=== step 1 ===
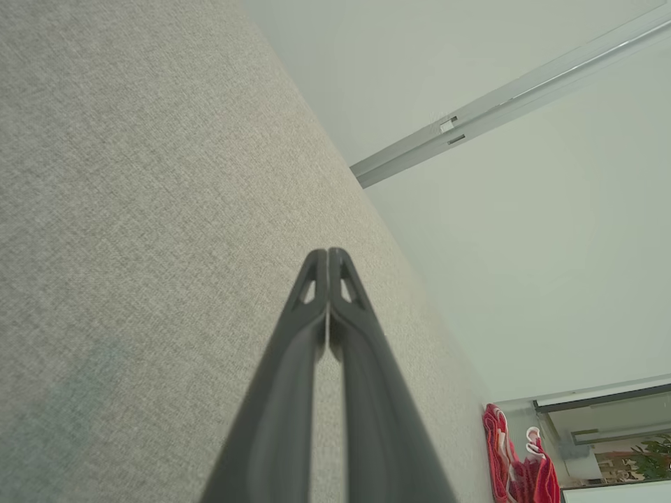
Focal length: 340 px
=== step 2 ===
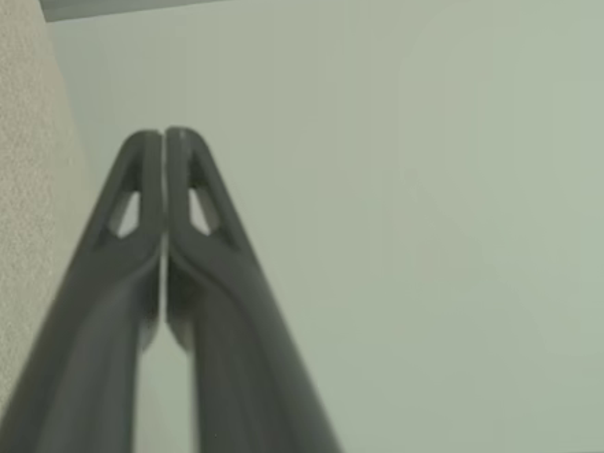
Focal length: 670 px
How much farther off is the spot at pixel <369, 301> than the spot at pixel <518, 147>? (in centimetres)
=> Estimated 17.8 cm.
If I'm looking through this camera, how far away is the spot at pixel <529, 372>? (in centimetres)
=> About 123.4 cm from the camera.
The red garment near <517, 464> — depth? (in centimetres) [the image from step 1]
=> Close to 48.5 cm.
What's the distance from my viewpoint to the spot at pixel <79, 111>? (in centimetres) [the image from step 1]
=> Its depth is about 14.7 cm.
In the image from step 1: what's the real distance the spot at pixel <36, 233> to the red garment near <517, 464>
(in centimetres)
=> About 59.9 cm apart.
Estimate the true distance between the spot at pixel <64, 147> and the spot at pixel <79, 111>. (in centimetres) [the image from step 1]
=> I get 2.2 cm.
